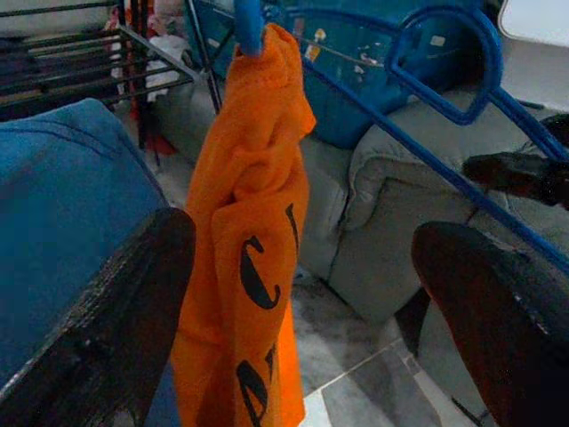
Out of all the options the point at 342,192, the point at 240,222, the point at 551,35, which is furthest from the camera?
the point at 342,192

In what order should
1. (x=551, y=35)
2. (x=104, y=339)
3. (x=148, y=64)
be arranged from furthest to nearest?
(x=148, y=64), (x=551, y=35), (x=104, y=339)

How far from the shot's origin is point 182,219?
95mm

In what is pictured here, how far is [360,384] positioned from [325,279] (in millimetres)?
261

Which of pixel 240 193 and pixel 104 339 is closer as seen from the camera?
pixel 104 339

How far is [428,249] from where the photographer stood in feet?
0.318

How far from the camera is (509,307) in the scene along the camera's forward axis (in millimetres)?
66

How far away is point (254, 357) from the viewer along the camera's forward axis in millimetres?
139

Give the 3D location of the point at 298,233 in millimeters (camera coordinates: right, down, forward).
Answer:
(4, 9, 147)

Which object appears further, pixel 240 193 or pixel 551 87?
pixel 551 87

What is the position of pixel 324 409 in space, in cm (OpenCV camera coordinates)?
(7.9, 42.5, 76.9)

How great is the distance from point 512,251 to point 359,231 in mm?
692

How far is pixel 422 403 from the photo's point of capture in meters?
0.796

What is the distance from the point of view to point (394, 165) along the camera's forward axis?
1.906ft

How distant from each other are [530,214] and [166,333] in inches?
19.96

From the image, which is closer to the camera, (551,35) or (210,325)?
(210,325)

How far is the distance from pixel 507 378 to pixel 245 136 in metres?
0.106

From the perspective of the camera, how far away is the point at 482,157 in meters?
0.234

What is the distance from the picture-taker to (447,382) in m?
0.761

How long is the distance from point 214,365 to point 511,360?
0.118 meters

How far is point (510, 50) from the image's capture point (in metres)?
0.587

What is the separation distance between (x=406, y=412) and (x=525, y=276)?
2.808 ft

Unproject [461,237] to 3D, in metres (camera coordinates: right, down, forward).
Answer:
(0.041, 0.006, 0.085)
